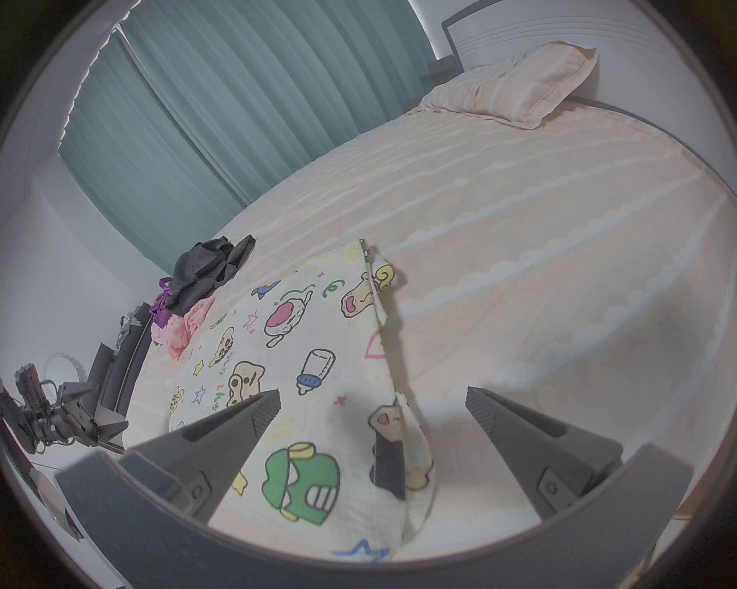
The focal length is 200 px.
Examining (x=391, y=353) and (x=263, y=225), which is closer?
(x=391, y=353)

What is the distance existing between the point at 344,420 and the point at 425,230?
19.0 cm

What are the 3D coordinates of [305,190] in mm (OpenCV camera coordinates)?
(-196, -324, 561)

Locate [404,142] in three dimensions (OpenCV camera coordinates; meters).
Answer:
(0.098, -0.407, 0.445)

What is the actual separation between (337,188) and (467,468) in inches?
19.49

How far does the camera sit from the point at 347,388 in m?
0.121

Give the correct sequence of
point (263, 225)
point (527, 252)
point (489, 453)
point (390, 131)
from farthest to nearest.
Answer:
point (390, 131), point (263, 225), point (527, 252), point (489, 453)

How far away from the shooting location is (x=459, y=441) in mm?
91

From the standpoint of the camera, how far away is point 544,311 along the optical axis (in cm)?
10.7

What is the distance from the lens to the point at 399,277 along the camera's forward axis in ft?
0.602

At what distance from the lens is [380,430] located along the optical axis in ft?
0.324

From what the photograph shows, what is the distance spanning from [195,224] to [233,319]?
6.752 ft

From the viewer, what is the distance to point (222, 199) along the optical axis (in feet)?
4.440

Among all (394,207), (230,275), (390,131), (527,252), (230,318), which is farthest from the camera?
(390,131)

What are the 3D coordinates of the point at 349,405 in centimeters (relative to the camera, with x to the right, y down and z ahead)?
(-1.1, 6.8, 11.3)

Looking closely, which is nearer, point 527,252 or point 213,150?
point 527,252

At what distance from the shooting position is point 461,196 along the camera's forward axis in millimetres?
210

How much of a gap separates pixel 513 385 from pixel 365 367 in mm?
93

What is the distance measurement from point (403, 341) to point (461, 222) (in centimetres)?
13.8

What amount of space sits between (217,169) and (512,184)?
6.045 feet

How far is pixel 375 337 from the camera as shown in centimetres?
13.7

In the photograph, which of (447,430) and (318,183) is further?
(318,183)

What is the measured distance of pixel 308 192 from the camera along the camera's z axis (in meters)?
0.525
